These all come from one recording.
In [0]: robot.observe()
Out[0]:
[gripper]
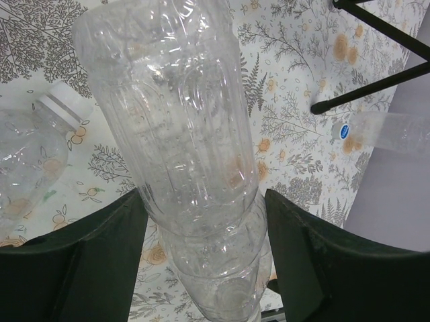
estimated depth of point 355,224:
616 millimeters
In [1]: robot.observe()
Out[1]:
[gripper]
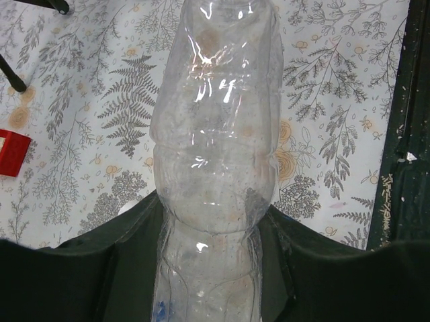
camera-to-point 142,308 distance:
93 millimeters
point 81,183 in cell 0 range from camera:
240 millimeters
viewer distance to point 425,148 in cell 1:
281 millimeters
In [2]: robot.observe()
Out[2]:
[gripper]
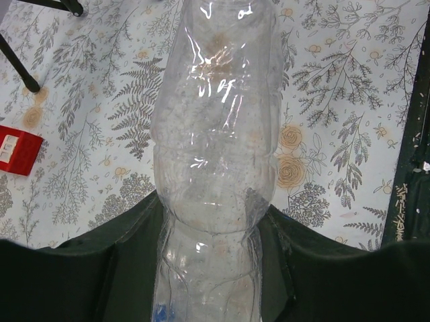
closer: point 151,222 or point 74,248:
point 74,248
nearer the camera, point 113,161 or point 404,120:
point 404,120
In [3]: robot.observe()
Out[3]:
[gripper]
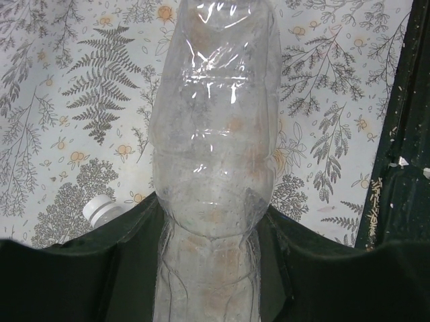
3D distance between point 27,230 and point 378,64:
442 millimeters
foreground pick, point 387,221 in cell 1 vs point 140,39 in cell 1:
point 387,221 in cell 1
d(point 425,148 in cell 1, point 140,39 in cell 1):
398 millimeters
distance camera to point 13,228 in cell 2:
390 millimeters
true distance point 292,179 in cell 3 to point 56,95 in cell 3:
305 millimeters
